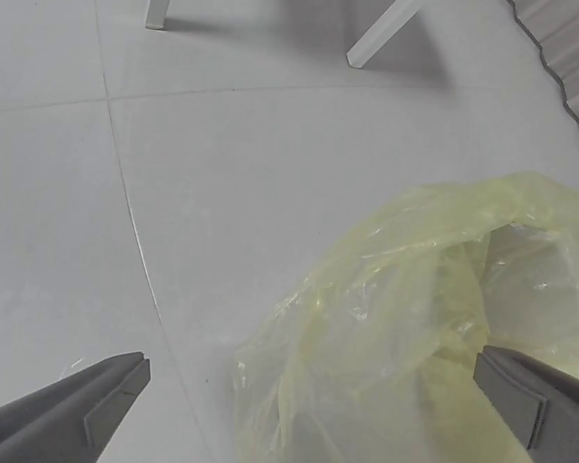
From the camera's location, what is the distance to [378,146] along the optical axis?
1.764ft

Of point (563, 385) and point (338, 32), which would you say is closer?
point (563, 385)

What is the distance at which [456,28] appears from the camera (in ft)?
2.69

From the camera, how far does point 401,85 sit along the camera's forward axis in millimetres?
615

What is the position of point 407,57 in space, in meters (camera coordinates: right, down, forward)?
(0.242, -0.351, 0.654)

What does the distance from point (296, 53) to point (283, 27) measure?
5.4cm

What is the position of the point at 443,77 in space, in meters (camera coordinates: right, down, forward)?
(0.340, -0.332, 0.701)

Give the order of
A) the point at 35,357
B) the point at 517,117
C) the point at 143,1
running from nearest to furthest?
the point at 35,357 < the point at 143,1 < the point at 517,117

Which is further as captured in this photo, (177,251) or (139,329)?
(177,251)

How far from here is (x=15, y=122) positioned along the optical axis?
30.7 cm

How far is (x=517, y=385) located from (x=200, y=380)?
0.32 metres

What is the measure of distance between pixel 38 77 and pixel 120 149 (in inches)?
5.13

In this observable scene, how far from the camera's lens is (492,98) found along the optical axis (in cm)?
79.1

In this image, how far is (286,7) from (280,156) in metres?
0.29

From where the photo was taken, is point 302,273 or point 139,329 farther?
point 302,273

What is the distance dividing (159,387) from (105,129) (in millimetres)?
268

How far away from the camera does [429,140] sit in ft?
1.99

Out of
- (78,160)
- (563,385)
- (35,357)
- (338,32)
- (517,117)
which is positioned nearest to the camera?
(563,385)

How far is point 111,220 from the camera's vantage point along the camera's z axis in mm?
337

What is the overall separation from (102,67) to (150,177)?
15.1 centimetres

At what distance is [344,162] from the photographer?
495 mm

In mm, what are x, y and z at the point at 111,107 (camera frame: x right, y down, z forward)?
(-200, -133, 361)

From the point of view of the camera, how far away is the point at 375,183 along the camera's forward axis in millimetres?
511
